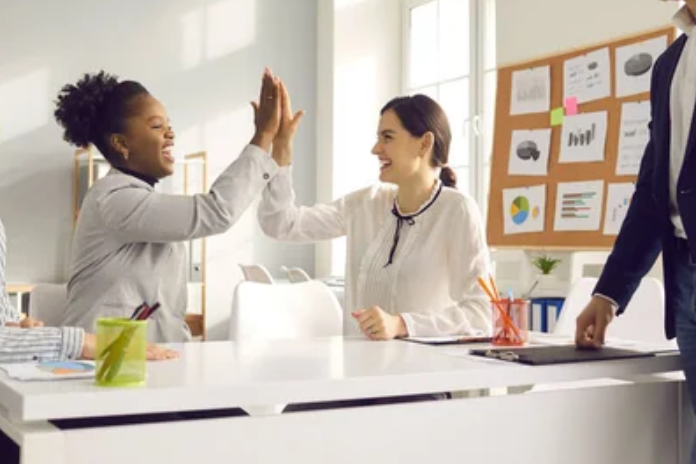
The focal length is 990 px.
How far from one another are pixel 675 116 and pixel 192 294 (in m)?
4.05

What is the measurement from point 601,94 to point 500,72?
0.68 metres

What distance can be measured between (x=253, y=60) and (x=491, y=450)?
4.70 metres

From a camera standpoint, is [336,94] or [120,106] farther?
[336,94]

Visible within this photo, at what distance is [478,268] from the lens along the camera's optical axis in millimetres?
2286

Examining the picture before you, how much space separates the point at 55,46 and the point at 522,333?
4.23 meters

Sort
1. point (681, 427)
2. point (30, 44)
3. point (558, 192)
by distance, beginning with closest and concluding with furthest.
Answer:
point (681, 427) → point (558, 192) → point (30, 44)

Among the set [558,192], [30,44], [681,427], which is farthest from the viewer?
[30,44]

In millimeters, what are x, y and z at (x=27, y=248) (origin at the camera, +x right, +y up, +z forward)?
(-1754, -91, 5399)

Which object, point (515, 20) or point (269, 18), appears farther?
point (269, 18)

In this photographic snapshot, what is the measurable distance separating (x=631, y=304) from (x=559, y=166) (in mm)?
1495

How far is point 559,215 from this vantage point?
4006 mm

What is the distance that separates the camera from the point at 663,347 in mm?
1960

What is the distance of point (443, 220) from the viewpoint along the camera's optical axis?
93.1 inches

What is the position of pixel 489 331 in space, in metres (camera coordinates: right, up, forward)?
(0.31, -0.22, 2.19)

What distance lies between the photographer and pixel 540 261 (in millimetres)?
3978

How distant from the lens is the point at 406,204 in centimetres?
247

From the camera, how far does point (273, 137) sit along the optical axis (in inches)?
81.4

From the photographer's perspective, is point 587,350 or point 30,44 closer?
point 587,350

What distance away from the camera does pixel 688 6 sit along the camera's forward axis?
171 centimetres

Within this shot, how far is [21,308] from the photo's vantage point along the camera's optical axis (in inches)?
211

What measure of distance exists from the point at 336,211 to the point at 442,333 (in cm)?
62

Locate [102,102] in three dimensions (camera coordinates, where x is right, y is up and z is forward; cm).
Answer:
(-53, 28, 210)
